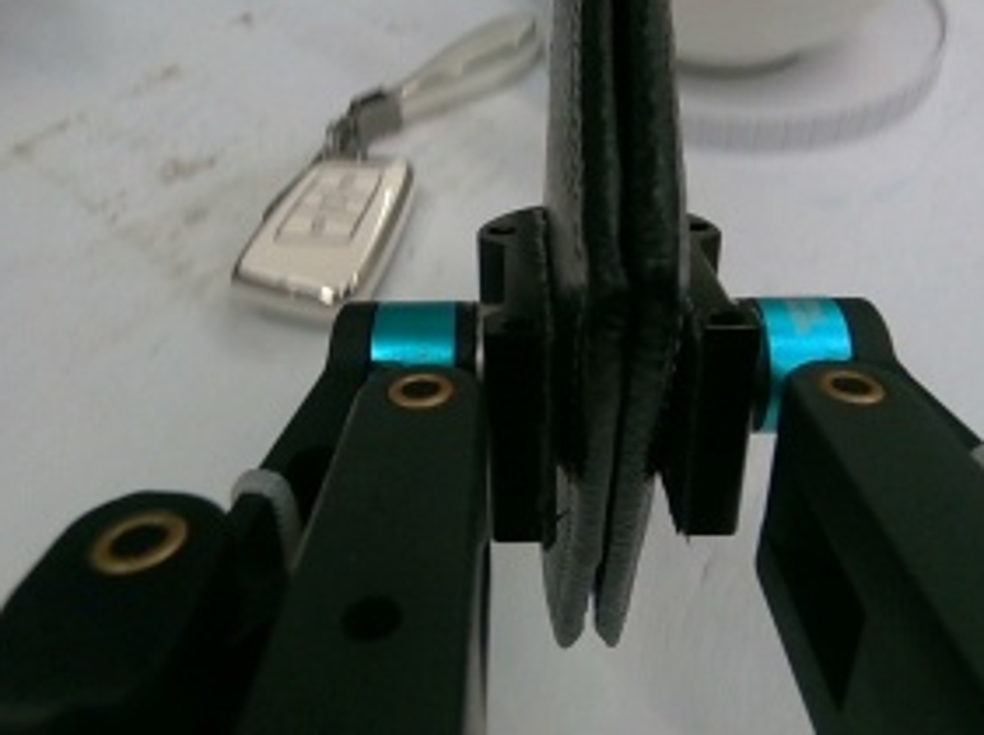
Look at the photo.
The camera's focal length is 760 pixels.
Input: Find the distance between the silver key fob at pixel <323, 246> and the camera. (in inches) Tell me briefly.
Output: Along the camera's viewing axis, the silver key fob at pixel <323, 246> is 9.0 in out.
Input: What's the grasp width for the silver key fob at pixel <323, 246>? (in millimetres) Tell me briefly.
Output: The width of the silver key fob at pixel <323, 246> is 41 mm.
